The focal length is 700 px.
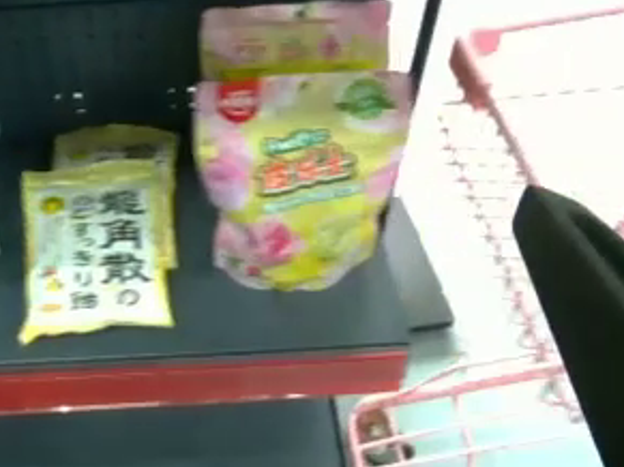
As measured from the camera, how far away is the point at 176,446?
94.6 cm

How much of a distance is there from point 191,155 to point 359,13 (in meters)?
0.231

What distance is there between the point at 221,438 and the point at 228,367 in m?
0.389

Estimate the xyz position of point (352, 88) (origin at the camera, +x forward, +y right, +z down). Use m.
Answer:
(0.572, 0.029, -0.114)

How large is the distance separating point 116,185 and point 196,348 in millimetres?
188

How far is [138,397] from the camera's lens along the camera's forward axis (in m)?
0.611

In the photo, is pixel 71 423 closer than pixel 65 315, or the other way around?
pixel 65 315

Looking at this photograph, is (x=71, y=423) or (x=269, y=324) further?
(x=71, y=423)

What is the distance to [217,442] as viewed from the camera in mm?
959

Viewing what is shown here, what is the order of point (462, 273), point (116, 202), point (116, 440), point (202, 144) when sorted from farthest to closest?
point (462, 273) > point (116, 440) > point (116, 202) > point (202, 144)

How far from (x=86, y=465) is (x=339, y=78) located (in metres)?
0.640

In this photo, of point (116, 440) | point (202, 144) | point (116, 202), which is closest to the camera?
point (202, 144)

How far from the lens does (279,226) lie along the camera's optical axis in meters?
0.604

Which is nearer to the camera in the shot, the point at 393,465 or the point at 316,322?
the point at 316,322

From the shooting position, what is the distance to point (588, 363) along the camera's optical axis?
11.3 centimetres

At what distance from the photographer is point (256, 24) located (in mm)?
609

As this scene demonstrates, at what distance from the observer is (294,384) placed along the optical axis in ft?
2.097

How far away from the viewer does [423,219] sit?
148.6 centimetres

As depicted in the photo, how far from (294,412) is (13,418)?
0.394 m

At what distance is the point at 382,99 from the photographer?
0.574 m

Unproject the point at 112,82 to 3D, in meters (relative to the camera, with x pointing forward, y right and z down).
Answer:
(0.717, -0.210, -0.159)

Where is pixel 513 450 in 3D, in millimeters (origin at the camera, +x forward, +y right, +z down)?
(1120, 292, 325)

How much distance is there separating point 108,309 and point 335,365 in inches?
8.09
